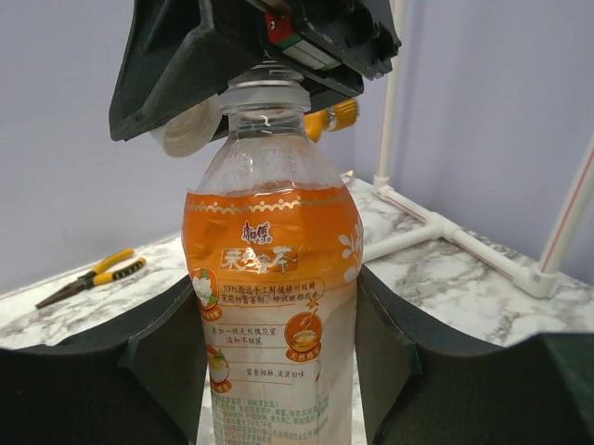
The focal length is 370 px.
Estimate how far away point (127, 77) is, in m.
0.134
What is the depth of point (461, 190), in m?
0.756
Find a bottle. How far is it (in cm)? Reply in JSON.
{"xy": [273, 231], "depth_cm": 10.2}
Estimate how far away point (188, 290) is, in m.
0.114
